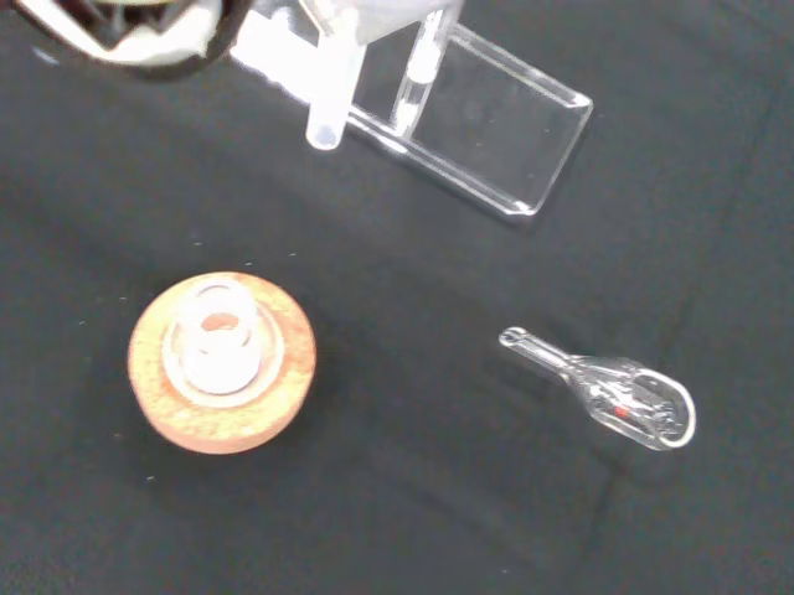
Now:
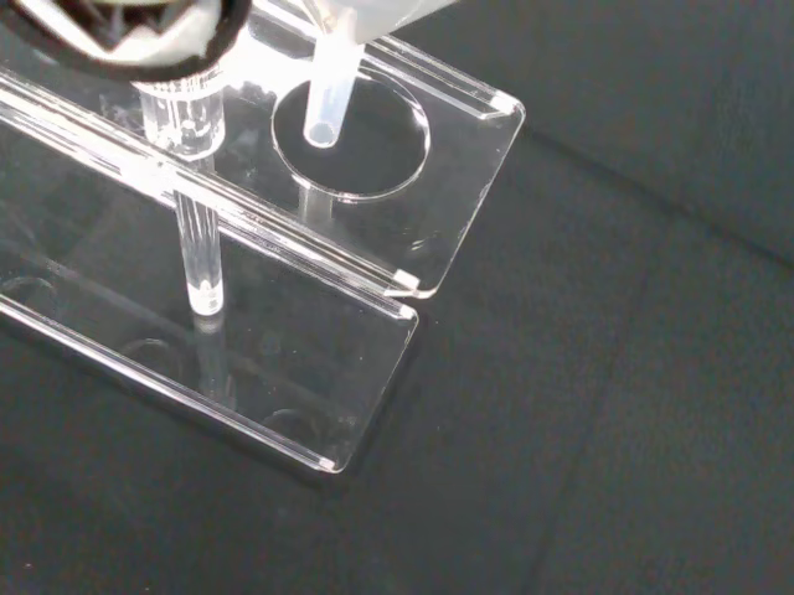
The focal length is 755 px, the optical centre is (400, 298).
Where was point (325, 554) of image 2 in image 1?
[522, 274]
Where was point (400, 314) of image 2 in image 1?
[574, 102]
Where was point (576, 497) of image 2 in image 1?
[723, 258]
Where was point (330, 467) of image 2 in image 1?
[523, 209]
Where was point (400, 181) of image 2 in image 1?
out of view
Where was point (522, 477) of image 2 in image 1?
[679, 238]
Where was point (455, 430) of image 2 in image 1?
[624, 197]
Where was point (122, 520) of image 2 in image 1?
[363, 227]
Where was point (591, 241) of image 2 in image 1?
[734, 63]
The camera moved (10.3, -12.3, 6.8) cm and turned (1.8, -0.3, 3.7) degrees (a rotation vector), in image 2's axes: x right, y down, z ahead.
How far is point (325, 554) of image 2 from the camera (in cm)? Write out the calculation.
Same point in image 1: (522, 274)
Lens distortion: small
Corrected for the turn = (522, 274) rotated by (-1.8, 0.3, -3.7) degrees = (525, 290)
Parallax in y = 290 - 554 = -264 px
Pixels from centre = 290 - 298 = -8 px
Depth = (focal length * move down - pixels from centre * move ahead) / parallax = (755 * (-12.3) - (-8) * 6.8) / (-264) = (-9286.5 - (-54.4)) / (-264) = -9232.1 / (-264) = 35.0 cm
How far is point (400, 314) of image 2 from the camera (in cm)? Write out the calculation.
Same point in image 1: (574, 102)
Lens distortion: small
Corrected for the turn = (574, 102) rotated by (-1.8, 0.3, -3.7) degrees = (565, 116)
Parallax in y = 116 - 314 = -198 px
Pixels from centre = 116 - 298 = -182 px
Depth = (focal length * move down - pixels from centre * move ahead) / parallax = (755 * (-12.3) - (-182) * 6.8) / (-198) = (-9286.5 - (-1237.6)) / (-198) = -8048.9 / (-198) = 40.7 cm
